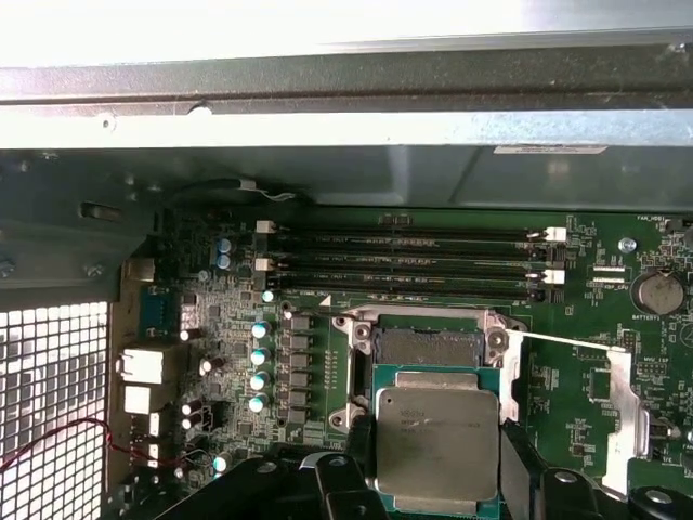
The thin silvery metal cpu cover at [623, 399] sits 6.6 inches from the camera.
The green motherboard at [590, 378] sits 8.6 inches from the camera.
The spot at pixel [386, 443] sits 6.0 inches from the camera.
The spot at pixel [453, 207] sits 8.9 inches from the camera.
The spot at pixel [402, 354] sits 9.0 inches from the camera.
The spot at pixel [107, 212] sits 7.0 inches from the camera.
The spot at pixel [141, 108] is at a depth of 3.7 inches.
